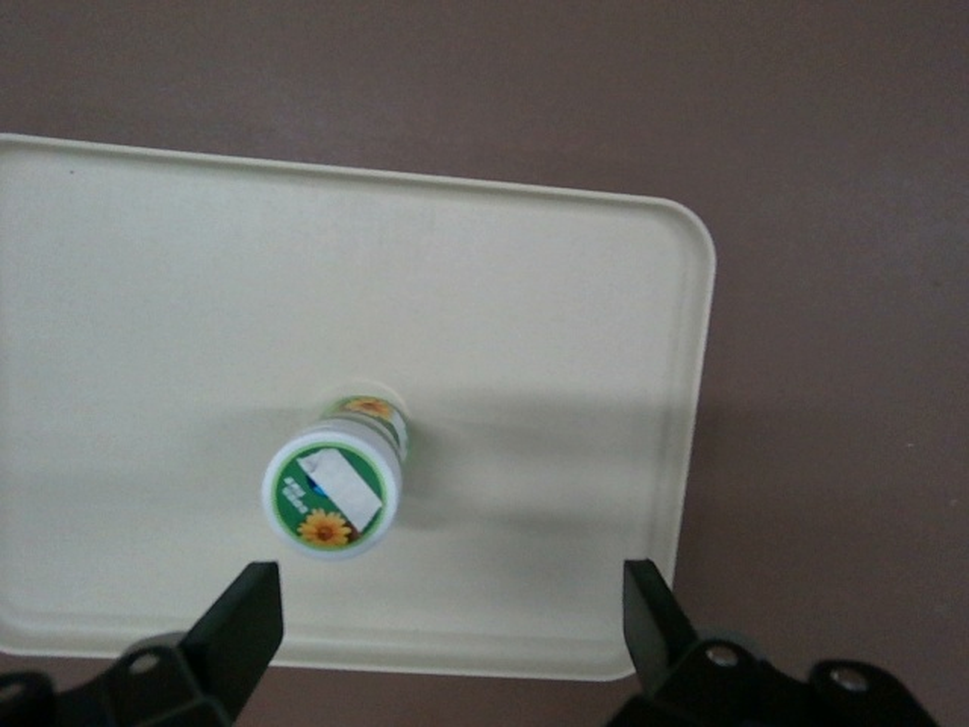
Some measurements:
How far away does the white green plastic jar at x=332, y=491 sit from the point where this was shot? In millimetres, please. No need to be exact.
About 234 millimeters.
